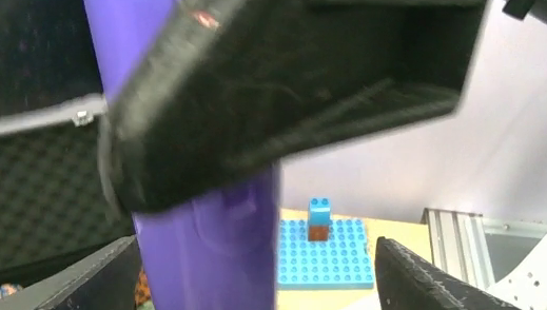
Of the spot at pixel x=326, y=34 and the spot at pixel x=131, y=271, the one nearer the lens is the spot at pixel x=326, y=34.
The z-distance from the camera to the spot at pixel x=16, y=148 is 617 mm.
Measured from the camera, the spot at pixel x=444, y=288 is 95 mm away.
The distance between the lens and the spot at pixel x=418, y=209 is 799 mm.
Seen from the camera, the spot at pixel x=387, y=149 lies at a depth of 731 mm.
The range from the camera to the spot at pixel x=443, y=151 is 714 mm.
